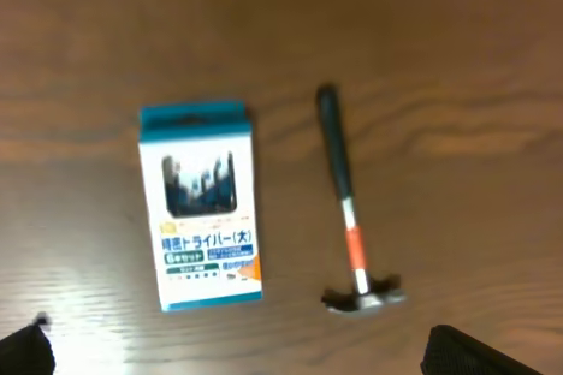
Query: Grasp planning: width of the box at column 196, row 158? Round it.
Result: The estimated width of the box at column 196, row 158 is 8 cm.
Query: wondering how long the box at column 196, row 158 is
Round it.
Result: The real-world length of the box at column 196, row 158 comes to approximately 15 cm.
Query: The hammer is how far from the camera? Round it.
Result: The photo places the hammer at a depth of 33 cm.
